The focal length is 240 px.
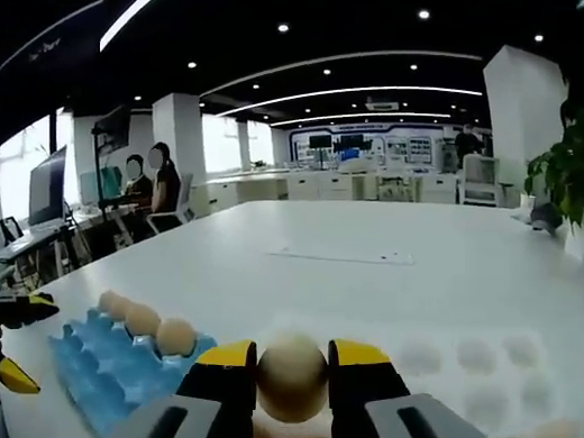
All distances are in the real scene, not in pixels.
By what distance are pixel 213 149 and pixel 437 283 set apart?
600.7cm

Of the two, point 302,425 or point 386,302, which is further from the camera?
point 386,302

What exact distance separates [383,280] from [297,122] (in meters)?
6.248

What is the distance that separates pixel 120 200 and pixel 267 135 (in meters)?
5.060

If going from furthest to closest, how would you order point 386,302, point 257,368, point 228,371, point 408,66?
point 408,66, point 386,302, point 257,368, point 228,371

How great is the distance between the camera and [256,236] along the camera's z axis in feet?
2.052

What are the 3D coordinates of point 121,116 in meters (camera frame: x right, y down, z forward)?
(-1.261, -0.786, 1.311)

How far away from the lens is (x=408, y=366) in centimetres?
14.4

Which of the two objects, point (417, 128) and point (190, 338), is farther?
point (417, 128)

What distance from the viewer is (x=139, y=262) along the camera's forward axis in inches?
18.96

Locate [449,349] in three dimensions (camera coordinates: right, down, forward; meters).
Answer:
(0.137, 0.111, 0.148)

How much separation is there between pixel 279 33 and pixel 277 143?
11.175 ft

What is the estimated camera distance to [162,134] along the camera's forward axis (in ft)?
12.808

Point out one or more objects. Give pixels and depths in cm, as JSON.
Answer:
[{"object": "white holder", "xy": [468, 384], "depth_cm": 10.6}, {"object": "egg", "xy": [292, 376], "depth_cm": 9.0}]

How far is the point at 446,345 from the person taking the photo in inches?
6.09

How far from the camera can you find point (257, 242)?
57.6 cm

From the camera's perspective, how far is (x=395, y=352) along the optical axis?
16.3 cm

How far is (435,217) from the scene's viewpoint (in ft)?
2.239
